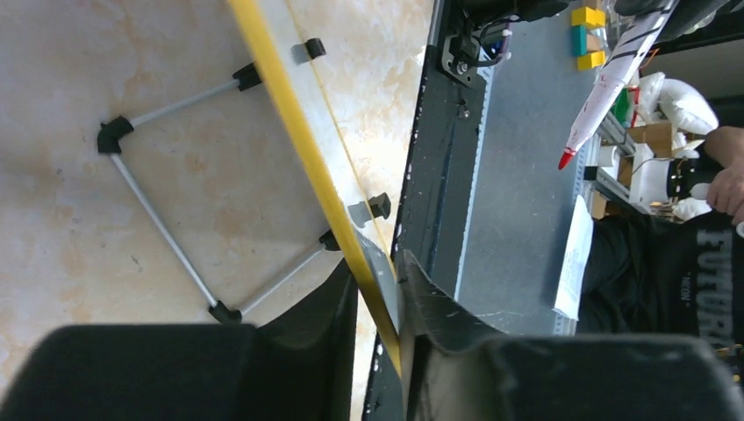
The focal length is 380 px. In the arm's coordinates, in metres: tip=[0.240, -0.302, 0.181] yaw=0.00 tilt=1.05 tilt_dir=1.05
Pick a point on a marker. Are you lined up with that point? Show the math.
Marker: at (636, 41)
Where the gripper would land if it went straight down: (226, 232)
Offset right in the image ≈ 0.055 m
Offset up in the image ≈ 0.078 m
Image right, in the arm's axes = (cos(yaw), sin(yaw)) = (cos(0.00), sin(0.00)) = (1.000, 0.000)
Image up, in the arm's axes = (-sin(yaw), cos(yaw)) = (0.000, 1.000)
Move = offset right × image right + offset up × image up = 0.055 × (1.000, 0.000) + 0.078 × (0.000, 1.000) = (0.055, 0.078) m
New position = tip + move = (0.240, -0.302) + (0.055, 0.078) = (0.295, -0.224) m
Length of the move = √(0.055² + 0.078²) = 0.095 m
Lined up (within 0.02 m)? 0.095 ≥ 0.02, so no
